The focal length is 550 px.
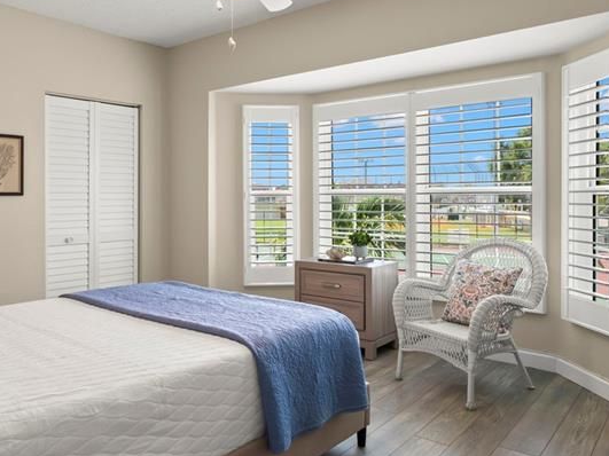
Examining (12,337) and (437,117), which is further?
(437,117)

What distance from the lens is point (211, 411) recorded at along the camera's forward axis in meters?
1.95

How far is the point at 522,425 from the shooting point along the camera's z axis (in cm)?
306

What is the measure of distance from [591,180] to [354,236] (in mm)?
1724

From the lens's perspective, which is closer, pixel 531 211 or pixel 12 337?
pixel 12 337

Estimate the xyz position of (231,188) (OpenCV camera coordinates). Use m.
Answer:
(-0.70, -0.38, 5.13)

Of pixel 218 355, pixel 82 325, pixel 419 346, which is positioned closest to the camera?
pixel 218 355

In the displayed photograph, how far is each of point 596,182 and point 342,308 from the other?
195cm

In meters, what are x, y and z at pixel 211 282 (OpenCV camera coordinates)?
(-0.86, 0.48, 5.02)

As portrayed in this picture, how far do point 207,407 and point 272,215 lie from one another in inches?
129

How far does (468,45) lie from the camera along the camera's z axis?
11.5 ft

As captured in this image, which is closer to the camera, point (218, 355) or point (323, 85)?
point (218, 355)

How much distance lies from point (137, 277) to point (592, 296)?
3675 millimetres

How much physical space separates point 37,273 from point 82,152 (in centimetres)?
107

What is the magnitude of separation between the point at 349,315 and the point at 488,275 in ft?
3.59

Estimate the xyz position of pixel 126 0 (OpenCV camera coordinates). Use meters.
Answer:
(-1.30, -1.67, 3.84)

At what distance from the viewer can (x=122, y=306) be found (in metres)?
2.81

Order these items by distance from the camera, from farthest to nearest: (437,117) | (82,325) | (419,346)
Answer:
(437,117)
(419,346)
(82,325)

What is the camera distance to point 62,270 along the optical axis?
4.49 metres

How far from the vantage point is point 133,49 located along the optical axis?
16.0 ft

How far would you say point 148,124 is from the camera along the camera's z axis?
5.08 metres

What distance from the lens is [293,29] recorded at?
14.0 ft

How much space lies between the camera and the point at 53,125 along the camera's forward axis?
4361 millimetres
